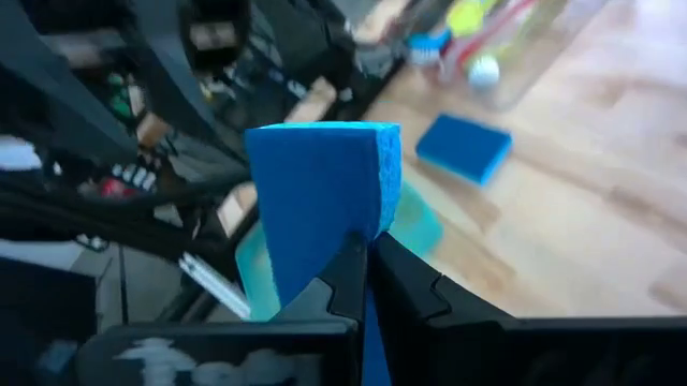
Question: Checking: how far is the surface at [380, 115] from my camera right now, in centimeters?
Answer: 54.2cm

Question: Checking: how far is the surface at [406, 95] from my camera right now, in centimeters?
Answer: 52.4cm

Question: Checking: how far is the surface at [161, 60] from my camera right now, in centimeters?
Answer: 15.1cm

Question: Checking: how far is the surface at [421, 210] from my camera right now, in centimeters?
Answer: 42.0cm

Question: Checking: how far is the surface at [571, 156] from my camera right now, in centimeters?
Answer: 34.2cm

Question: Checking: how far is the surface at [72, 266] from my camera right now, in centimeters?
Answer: 315.1cm

